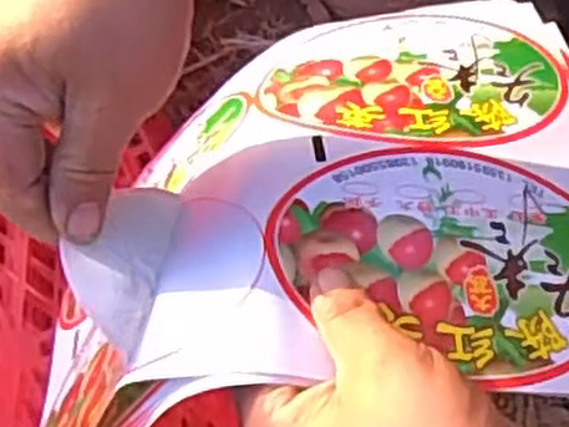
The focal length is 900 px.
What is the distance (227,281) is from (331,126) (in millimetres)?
108

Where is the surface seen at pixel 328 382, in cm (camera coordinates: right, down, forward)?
(1.6, 6.3, 33.6)

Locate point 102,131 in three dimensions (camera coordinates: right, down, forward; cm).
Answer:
(-6.7, -3.1, 34.2)

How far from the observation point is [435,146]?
426 millimetres

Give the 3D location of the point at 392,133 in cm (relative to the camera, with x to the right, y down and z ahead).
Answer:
(5.2, -3.8, 42.9)

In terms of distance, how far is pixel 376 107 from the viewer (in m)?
0.440

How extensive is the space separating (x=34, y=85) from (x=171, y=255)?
89 mm

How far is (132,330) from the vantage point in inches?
13.63

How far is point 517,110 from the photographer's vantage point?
17.64 inches

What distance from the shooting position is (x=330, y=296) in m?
0.353

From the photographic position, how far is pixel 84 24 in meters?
0.327

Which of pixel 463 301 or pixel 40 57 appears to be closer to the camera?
pixel 40 57

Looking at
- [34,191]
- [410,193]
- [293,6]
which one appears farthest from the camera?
[293,6]

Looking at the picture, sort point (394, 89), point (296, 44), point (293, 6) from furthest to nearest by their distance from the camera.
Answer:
point (293, 6) > point (296, 44) > point (394, 89)

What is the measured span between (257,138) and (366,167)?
0.189 feet

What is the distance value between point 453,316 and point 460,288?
0.014 m

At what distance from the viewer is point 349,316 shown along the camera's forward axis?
338mm

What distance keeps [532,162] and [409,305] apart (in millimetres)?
110

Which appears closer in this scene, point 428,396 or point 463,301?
point 428,396

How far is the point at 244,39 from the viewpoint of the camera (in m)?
0.796

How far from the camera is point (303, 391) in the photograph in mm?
334

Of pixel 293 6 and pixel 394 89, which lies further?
pixel 293 6

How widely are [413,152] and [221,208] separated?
3.73 inches
